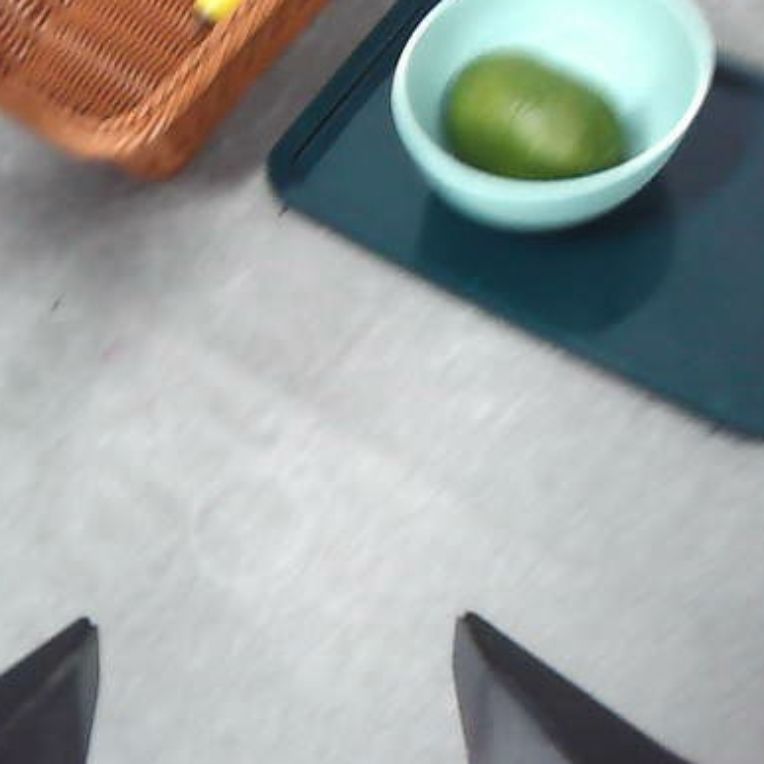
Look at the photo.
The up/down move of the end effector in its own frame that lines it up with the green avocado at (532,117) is 6 cm up.
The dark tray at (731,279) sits 32 cm from the gripper's fingertips.
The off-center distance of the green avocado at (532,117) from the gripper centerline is 10 cm right.
